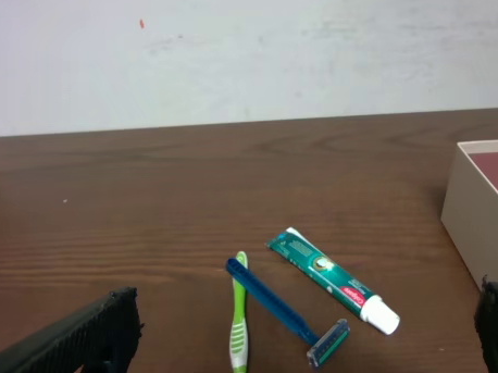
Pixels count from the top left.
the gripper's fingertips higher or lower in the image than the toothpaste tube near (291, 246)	lower
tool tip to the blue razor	174 millimeters
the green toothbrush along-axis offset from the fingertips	107 millimeters
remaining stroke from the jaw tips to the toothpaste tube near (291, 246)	197 millimeters
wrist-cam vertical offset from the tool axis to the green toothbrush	down: 139 millimeters
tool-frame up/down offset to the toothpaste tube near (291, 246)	down: 130 millimeters
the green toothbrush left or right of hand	left
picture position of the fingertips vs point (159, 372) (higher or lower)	higher
